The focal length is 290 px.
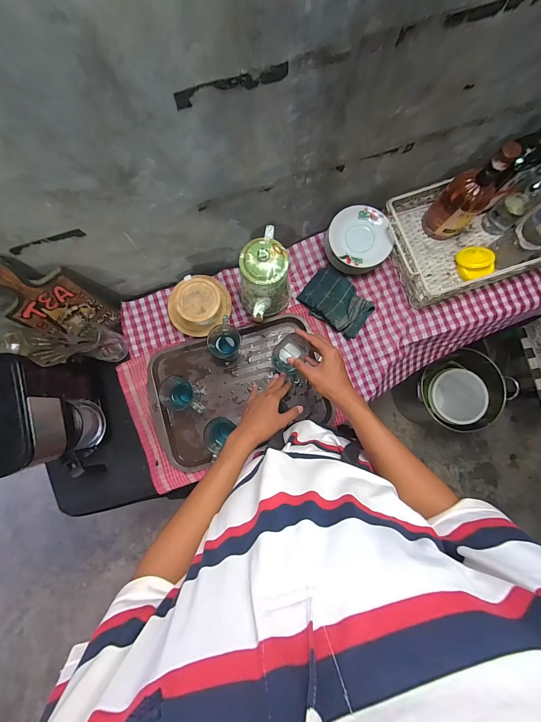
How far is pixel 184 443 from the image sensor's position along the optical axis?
0.706 meters

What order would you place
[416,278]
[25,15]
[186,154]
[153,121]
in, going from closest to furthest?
[25,15]
[153,121]
[186,154]
[416,278]

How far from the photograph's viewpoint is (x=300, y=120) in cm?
44.4

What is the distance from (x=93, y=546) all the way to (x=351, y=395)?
1522 mm

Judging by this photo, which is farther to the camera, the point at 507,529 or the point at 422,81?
the point at 422,81

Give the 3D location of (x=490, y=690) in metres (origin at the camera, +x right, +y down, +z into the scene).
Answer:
(0.111, 0.167, 0.149)

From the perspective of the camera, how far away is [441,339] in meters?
0.746

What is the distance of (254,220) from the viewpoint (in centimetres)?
64.8

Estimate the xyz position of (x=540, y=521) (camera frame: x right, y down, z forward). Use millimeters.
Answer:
(1321, 782, 1432)

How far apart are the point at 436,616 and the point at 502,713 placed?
44 millimetres

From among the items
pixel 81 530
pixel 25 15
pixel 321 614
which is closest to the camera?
pixel 321 614

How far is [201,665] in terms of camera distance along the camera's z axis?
177 millimetres

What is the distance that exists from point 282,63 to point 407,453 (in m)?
0.540

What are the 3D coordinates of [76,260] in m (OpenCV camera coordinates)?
(-0.392, -0.202, 0.592)

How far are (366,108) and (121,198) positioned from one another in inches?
16.57

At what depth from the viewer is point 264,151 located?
1.578 feet

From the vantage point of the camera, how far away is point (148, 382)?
725mm

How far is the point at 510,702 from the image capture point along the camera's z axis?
144 mm

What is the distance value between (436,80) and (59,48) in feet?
1.665

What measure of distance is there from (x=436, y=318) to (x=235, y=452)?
58.3 centimetres

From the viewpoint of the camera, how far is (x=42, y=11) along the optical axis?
0.260m

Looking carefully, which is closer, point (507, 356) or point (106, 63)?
point (106, 63)
